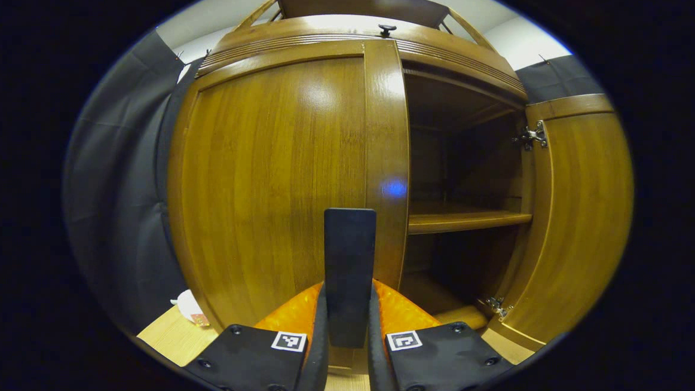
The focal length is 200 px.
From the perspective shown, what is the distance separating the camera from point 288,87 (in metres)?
0.167

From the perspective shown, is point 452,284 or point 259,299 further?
point 452,284

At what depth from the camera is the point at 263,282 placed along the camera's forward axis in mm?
185

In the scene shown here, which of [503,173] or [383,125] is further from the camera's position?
[503,173]

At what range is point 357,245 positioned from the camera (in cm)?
11.3

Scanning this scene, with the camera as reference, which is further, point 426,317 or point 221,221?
point 221,221

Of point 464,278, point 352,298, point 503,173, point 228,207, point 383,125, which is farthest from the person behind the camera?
point 464,278

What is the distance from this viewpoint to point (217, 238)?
0.608ft

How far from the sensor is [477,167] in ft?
1.093

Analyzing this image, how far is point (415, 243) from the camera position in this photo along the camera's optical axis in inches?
20.38

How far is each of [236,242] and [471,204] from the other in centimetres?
42.1

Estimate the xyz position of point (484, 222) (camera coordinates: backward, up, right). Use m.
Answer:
(-0.186, -0.036, 0.165)

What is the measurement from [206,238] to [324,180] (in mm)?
175

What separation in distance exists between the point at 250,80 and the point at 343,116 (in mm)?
135

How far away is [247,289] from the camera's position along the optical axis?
187 millimetres

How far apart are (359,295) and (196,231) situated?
0.216 m

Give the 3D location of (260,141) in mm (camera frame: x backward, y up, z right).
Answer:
(-174, 62, -89)

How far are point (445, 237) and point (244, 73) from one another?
0.583 m

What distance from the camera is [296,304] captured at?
0.338ft

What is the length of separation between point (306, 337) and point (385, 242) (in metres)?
0.103

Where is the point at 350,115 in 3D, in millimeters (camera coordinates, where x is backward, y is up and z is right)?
(-163, 85, 3)

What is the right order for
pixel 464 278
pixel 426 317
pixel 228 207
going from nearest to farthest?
pixel 426 317 → pixel 228 207 → pixel 464 278

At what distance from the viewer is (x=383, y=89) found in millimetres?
144
